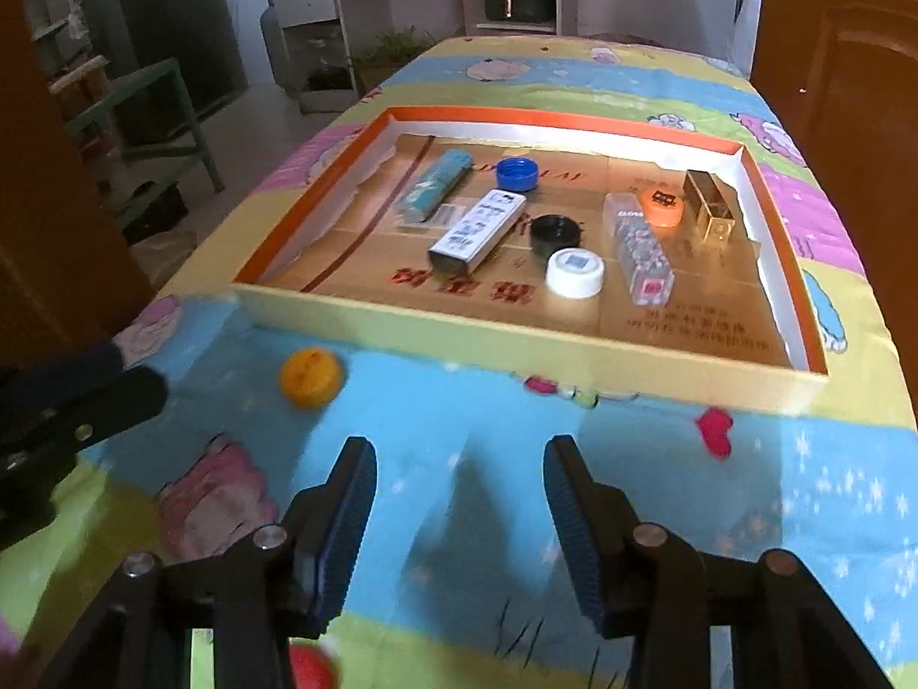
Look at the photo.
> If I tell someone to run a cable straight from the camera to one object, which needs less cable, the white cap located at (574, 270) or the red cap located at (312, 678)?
The red cap.
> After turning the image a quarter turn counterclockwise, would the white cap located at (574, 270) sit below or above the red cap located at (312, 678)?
Above.
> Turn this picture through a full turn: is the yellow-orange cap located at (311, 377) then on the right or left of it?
Left.
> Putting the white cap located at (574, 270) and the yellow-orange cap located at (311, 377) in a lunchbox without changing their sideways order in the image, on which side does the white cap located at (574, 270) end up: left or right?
Right.
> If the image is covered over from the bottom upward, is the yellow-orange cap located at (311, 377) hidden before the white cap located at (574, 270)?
Yes.
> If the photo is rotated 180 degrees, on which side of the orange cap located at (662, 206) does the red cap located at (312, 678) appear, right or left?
Right.
